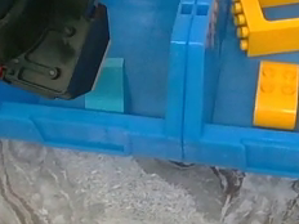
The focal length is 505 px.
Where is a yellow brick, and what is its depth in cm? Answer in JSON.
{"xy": [276, 93], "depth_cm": 39.4}
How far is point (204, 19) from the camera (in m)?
0.330
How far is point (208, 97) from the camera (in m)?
0.360
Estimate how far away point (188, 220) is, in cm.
36.1
